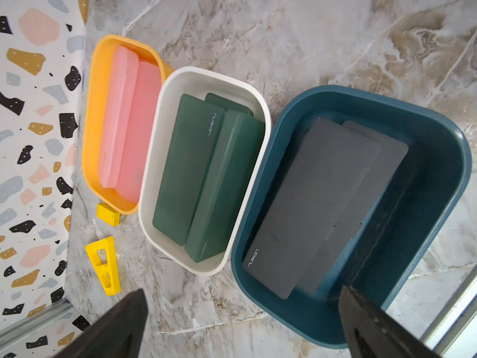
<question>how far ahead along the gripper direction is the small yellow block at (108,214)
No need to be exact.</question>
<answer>0.30 meters</answer>
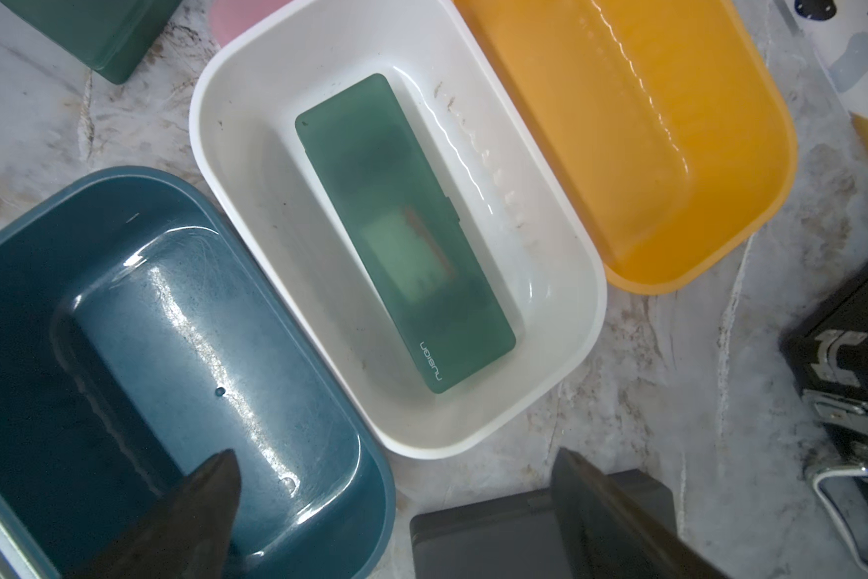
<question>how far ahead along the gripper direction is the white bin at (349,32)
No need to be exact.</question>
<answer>0.19 meters</answer>
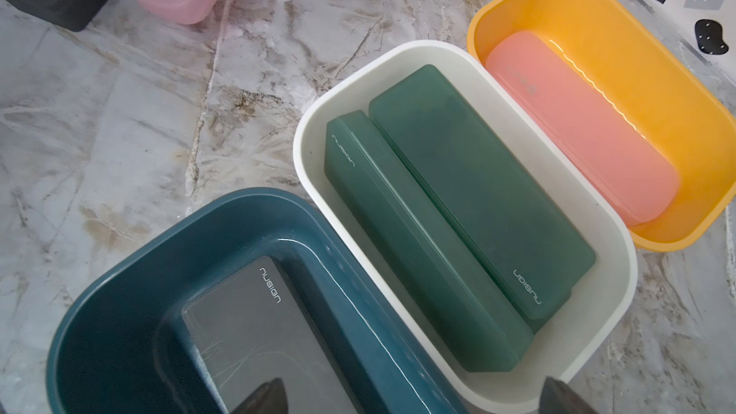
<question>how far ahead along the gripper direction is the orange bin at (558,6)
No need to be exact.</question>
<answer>0.31 meters</answer>
